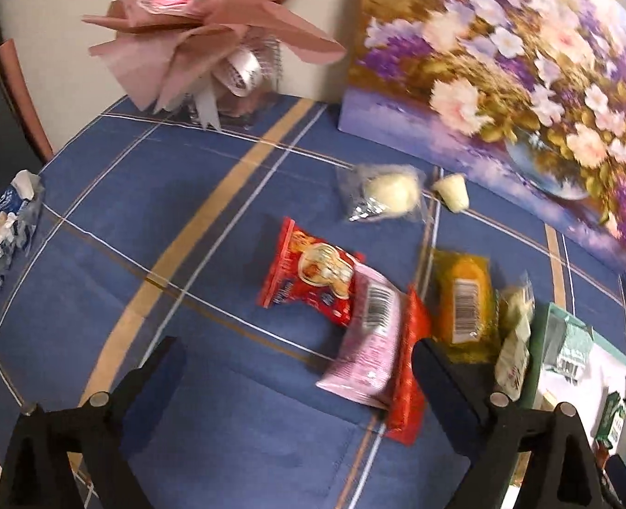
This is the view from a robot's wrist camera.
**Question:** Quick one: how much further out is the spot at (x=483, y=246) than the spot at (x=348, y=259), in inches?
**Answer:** ~3 inches

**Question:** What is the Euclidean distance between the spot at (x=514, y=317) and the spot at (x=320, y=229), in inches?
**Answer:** ~8 inches

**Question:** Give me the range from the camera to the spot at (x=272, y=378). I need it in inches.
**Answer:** ~8 inches

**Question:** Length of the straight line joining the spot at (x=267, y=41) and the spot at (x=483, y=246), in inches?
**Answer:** ~14 inches

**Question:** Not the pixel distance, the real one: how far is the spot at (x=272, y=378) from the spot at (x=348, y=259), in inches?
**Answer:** ~4 inches

